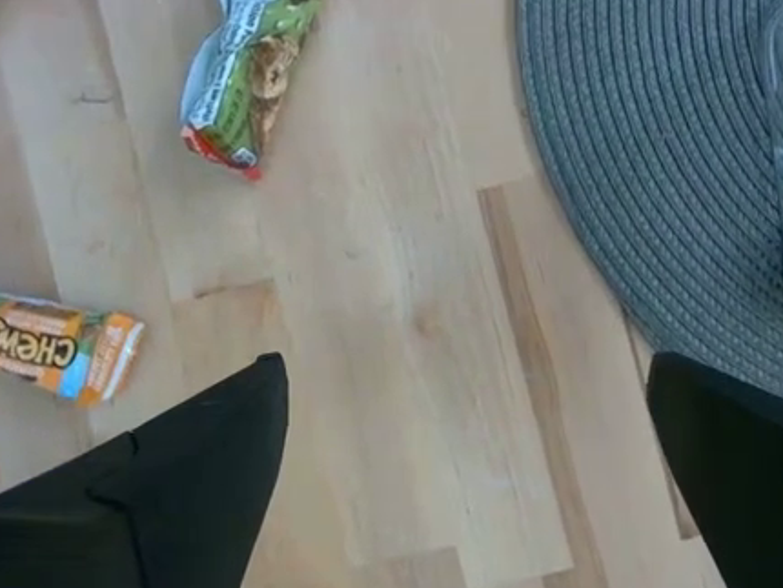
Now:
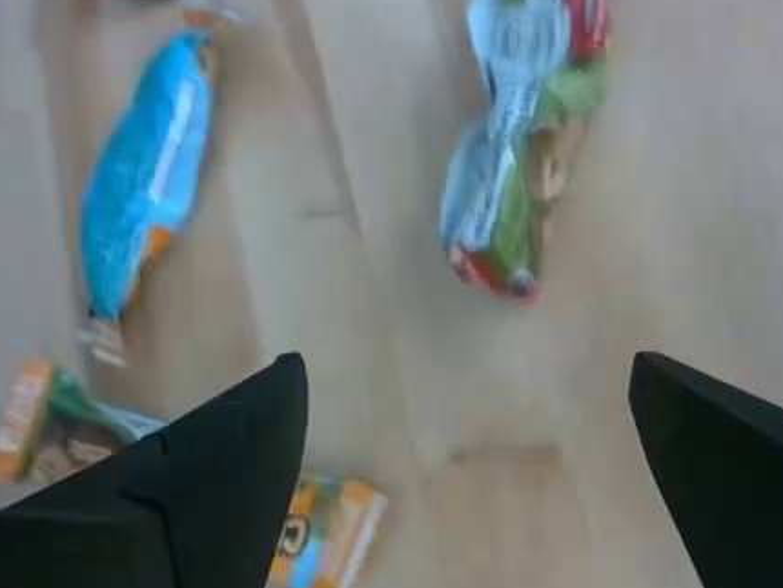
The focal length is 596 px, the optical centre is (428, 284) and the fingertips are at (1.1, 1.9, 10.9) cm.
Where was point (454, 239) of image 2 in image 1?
[187, 121]
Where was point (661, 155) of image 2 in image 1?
[354, 72]
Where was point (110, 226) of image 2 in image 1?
out of view
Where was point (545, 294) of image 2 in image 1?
[268, 173]
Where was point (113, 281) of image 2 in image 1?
out of view
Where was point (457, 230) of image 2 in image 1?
[191, 114]
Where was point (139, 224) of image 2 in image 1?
out of view
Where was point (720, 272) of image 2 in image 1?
[388, 161]
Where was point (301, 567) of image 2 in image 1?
[71, 377]
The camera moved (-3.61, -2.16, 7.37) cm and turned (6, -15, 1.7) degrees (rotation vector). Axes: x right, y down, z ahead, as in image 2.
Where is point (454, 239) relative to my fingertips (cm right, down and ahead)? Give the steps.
Match in image 1: (187, 121)
Lens distortion: small
Corrected for the turn = (187, 121) rotated by (-6, 15, -1.7) degrees = (355, 199)
Disparity in x = 355 - 454 = -99 px
Pixels from centre = 355 - 428 = -73 px
Depth = (focal length · move right - pixels from centre · move ahead) / disparity = (596 · (-3.61) - (-73) · 7.37) / (-99) = (-2151.56 - (-538.01)) / (-99) = -1613.55 / (-99) = 16.3 cm
Right of the camera = (x - centre x) · depth / focal length = (454 - 428) · 16.3 / 596 = 0.7 cm
Down from the camera = (y - centre y) · depth / focal length = (239 - 284) · 16.3 / 596 = -1.2 cm
From the fingertips = (right, down, depth) - fingertips = (0.7, -1.2, 16.3) - (1.1, 1.9, 10.9) = (-0.4, -3.1, 5.4) cm
Between the fingers? no
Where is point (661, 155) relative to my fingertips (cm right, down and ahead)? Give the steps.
Match in image 1: (354, 72)
Lens distortion: small
Corrected for the turn = (354, 72) rotated by (-6, 15, -1.7) degrees = (506, 140)
Disparity in x = 506 - 661 = -155 px
Pixels from centre = 506 - 428 = 78 px
Depth = (focal length · move right - pixels from centre · move ahead) / disparity = (596 · (-3.61) - 78 · 7.37) / (-155) = (-2151.56 - 574.86) / (-155) = -2726.42 / (-155) = 17.6 cm
Right of the camera = (x - centre x) · depth / focal length = (661 - 428) · 17.6 / 596 = 6.9 cm
Down from the camera = (y - centre y) · depth / focal length = (155 - 284) · 17.6 / 596 = -3.8 cm
From the fingertips = (right, down, depth) - fingertips = (6.9, -3.8, 17.6) - (1.1, 1.9, 10.9) = (5.8, -5.7, 6.7) cm
Between the fingers? no
